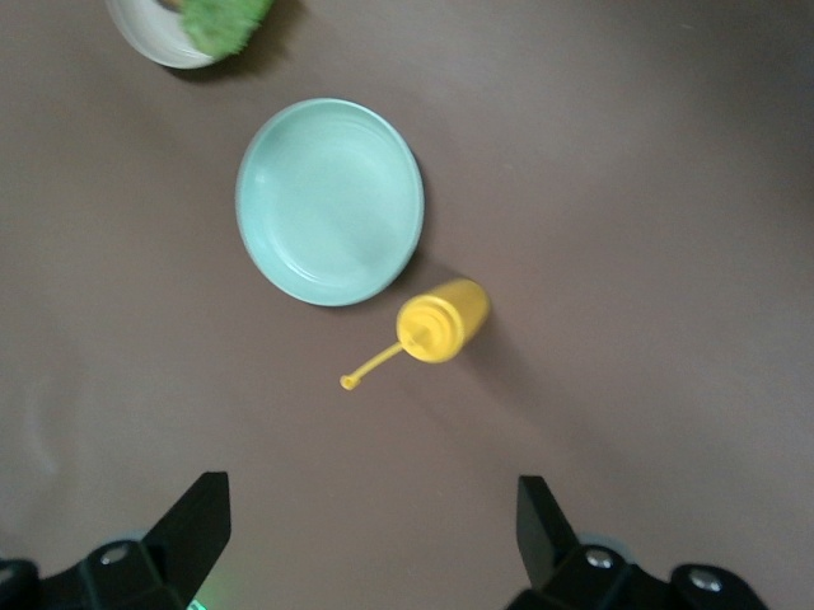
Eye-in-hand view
**Question:** In camera terms, does the TCP go up or down to point at the yellow squeeze bottle?
**Answer:** In the camera picture, the vertical way to aim at the yellow squeeze bottle is up.

**Question:** How far off is the mint-green plate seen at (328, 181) from the hand's fingertips in millimeters?
**Answer:** The mint-green plate is located 387 mm from the end effector's fingertips.

**Question:** how much left or right till im lined up with the yellow squeeze bottle
In millimeters, please.
**Answer:** Centering the tool tip on the yellow squeeze bottle calls for a sideways translation of 31 mm to the right.

**Question:** How far off is the yellow squeeze bottle from whoever took this picture in millimeters?
**Answer:** In camera coordinates, the yellow squeeze bottle has a depth of 343 mm.

